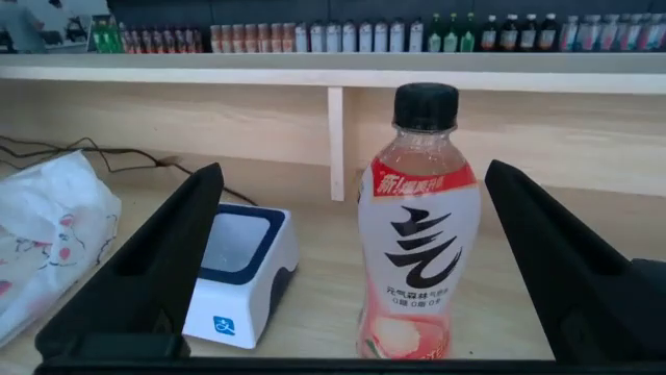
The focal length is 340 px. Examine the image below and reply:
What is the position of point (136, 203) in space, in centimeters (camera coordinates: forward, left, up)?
(49.0, 28.3, -1.9)

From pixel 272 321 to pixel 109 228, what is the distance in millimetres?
240

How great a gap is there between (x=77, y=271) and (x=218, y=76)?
267 millimetres

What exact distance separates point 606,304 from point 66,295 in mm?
429

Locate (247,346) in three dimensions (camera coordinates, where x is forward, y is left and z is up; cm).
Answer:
(26.7, 6.7, -12.3)

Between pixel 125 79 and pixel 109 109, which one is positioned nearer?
pixel 125 79

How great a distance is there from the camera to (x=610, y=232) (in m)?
0.397

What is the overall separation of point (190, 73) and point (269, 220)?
248mm

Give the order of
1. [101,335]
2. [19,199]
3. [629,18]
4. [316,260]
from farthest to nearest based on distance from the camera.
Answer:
[629,18]
[19,199]
[316,260]
[101,335]

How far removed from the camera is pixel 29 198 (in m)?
0.436

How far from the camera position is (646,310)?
0.067 m

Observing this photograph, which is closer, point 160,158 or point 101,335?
point 101,335

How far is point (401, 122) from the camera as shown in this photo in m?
0.156

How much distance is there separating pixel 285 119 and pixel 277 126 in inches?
0.85

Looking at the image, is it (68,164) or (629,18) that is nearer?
(68,164)

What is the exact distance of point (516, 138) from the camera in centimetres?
46.8

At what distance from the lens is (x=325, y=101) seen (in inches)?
19.74

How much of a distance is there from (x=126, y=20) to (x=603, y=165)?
2613 millimetres

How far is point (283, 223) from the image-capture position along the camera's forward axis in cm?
31.5

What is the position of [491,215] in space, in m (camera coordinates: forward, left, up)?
(0.433, -0.204, -0.031)

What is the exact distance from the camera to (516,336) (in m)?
0.280

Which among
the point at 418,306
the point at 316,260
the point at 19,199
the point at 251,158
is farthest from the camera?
the point at 251,158

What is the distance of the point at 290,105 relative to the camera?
524mm
